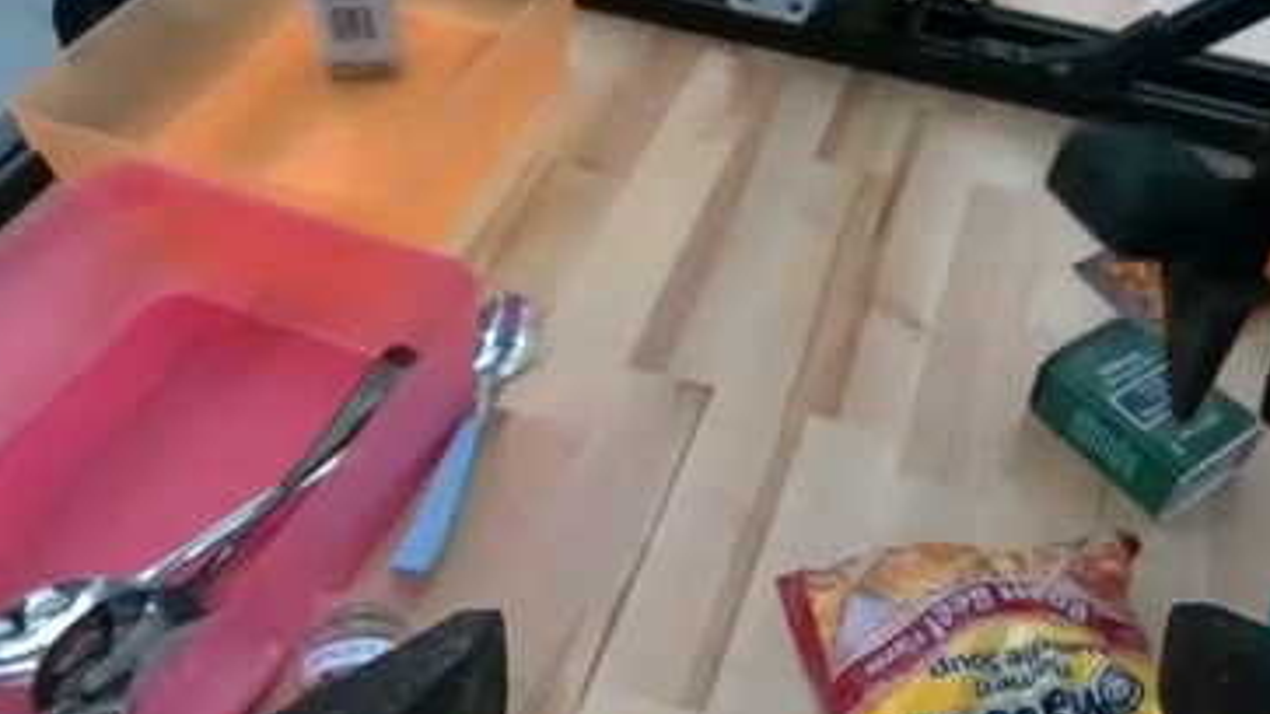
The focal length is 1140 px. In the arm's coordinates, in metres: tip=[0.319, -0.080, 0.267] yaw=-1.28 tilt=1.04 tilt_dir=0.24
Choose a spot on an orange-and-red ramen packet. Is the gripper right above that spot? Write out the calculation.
Orange-and-red ramen packet: pixel (977, 649)
Spot straight below the gripper: below the image
Error right in the image ≈ 0.093 m
Error up in the image ≈ 0.143 m
Image right, in the arm's axes = (cos(yaw), sin(yaw)) = (cos(-1.28), sin(-1.28)) = (0.287, -0.958)
Image up, in the arm's axes = (-sin(yaw), cos(yaw)) = (0.958, 0.287)
Move = error right × image right + error up × image up = 0.093 × (0.287, -0.958) + 0.143 × (0.958, 0.287) = (0.164, -0.048) m
Target = tip + move = (0.319, -0.080) + (0.164, -0.048) = (0.483, -0.128) m
Length of the move = √(0.164² + (-0.048)²) = 0.171 m
Lined up (within 0.02 m)? 0.171 ≥ 0.02, so no
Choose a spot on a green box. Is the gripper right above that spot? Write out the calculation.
Green box: pixel (1170, 460)
Spot straight below the gripper: below the image
Error right in the image ≈ 0.190 m
Error up in the image ≈ 0.242 m
Image right, in the arm's axes = (cos(yaw), sin(yaw)) = (cos(-1.28), sin(-1.28)) = (0.287, -0.958)
Image up, in the arm's axes = (-sin(yaw), cos(yaw)) = (0.958, 0.287)
Move = error right × image right + error up × image up = 0.190 × (0.287, -0.958) + 0.242 × (0.958, 0.287) = (0.286, -0.113) m
Target = tip + move = (0.319, -0.080) + (0.286, -0.113) = (0.605, -0.193) m
Length of the move = √(0.286² + (-0.113)²) = 0.308 m
Lined up (within 0.02 m)? 0.308 ≥ 0.02, so no
